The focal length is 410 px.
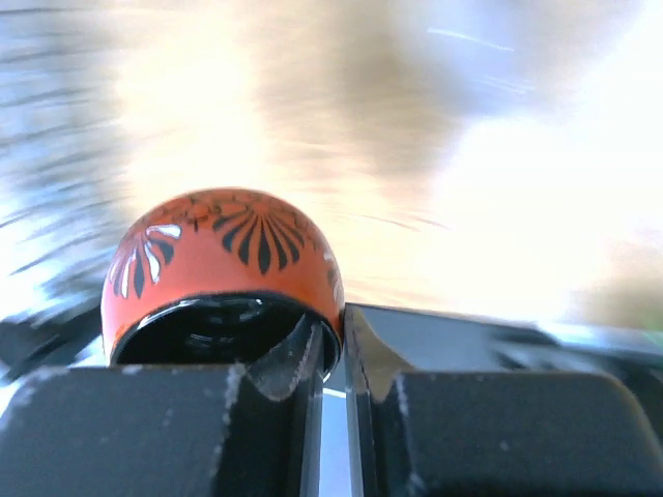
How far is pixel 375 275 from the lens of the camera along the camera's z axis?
33.3 centimetres

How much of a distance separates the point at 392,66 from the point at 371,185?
3.19 inches

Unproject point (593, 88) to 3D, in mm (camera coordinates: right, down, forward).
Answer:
(129, -82, 201)

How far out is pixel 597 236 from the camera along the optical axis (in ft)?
0.778

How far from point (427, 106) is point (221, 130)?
171mm

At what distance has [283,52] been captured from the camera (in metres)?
0.268

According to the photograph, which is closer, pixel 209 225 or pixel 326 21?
pixel 209 225

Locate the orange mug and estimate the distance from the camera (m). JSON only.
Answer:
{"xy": [222, 260], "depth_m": 0.114}

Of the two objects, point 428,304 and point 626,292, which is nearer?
point 626,292

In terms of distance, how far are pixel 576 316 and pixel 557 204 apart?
0.084 metres

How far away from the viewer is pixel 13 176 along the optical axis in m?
0.531

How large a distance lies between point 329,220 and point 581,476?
298 mm

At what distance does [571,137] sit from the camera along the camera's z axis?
0.712ft

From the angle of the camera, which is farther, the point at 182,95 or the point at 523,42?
the point at 182,95

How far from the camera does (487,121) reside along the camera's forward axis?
232 millimetres

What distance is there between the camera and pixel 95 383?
3.6 cm

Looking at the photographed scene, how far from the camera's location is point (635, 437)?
0.105 feet

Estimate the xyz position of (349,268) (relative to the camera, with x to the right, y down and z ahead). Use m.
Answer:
(0.011, 0.015, 0.342)
